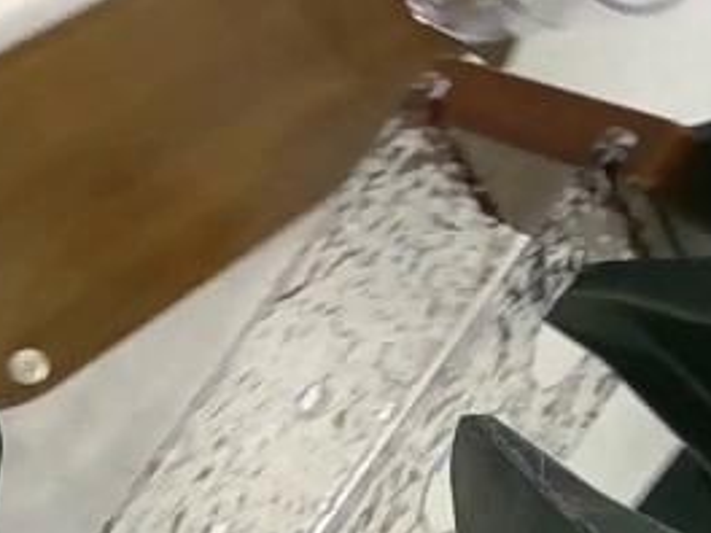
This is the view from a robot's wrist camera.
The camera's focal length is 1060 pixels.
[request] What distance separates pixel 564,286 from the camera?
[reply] 25.6 cm
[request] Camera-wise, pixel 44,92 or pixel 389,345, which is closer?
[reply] pixel 389,345
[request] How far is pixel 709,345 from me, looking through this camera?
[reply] 24.0 cm
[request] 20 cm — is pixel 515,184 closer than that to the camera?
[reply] no
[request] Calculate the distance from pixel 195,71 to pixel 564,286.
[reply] 16.8 cm
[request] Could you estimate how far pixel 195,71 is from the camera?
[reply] 36.6 cm
